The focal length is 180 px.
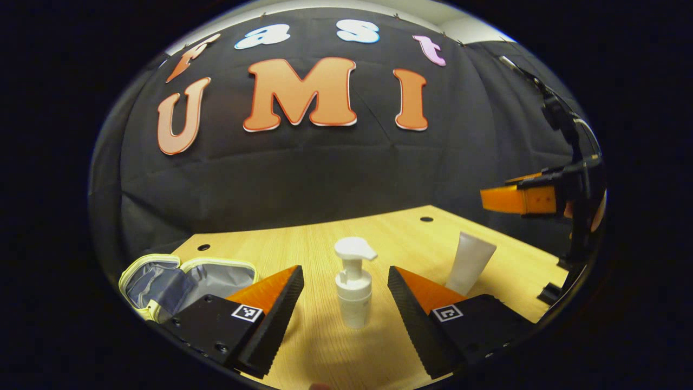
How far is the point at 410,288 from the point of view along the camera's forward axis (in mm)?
99

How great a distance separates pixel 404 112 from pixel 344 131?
25.3 centimetres

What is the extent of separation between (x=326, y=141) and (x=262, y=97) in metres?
0.281

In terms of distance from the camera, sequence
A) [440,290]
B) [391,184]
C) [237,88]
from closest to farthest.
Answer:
1. [440,290]
2. [237,88]
3. [391,184]

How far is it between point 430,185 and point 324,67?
26.96 inches

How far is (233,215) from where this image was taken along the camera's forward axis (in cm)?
53.9

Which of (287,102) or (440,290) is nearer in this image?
(440,290)

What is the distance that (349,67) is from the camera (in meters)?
0.449

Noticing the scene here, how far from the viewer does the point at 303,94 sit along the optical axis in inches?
17.90

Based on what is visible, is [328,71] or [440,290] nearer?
[440,290]

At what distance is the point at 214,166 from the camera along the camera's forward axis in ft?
1.496

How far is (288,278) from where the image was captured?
115 mm

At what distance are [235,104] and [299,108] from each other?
0.749 feet

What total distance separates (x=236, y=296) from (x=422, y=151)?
737 millimetres

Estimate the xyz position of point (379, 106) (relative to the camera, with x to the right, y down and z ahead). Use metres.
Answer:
(0.121, -0.379, 0.537)

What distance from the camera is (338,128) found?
0.538m

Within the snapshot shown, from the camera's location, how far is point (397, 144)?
60.3 centimetres

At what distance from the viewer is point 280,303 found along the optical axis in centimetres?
8.0

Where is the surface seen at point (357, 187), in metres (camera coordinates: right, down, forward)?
(0.041, -0.048, 0.627)

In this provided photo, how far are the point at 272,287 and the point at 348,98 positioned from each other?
1.994 feet

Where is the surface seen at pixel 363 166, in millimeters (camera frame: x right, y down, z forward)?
(61, -130, 604)

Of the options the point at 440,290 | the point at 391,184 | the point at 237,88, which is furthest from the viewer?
the point at 391,184
